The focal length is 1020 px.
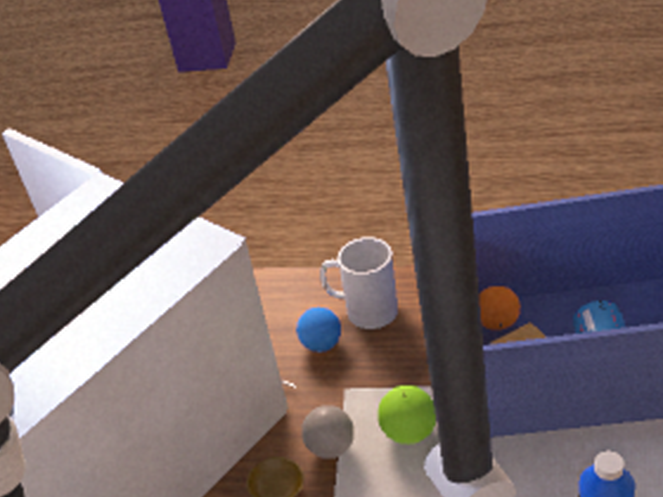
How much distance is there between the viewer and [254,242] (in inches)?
115.81

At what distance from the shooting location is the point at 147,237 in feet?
2.31

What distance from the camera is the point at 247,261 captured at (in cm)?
125.6

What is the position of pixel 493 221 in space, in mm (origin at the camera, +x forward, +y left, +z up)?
(1453, -221, 35)

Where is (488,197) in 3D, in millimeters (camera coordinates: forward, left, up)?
(2942, -432, 137)

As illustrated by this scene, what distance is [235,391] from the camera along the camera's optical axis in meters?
1.33

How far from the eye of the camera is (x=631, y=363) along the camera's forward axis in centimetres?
128.4

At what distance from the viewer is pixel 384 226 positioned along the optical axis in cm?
291.4

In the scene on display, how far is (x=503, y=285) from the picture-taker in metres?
1.53

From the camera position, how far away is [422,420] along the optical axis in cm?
133.2

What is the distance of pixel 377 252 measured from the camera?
5.059 ft
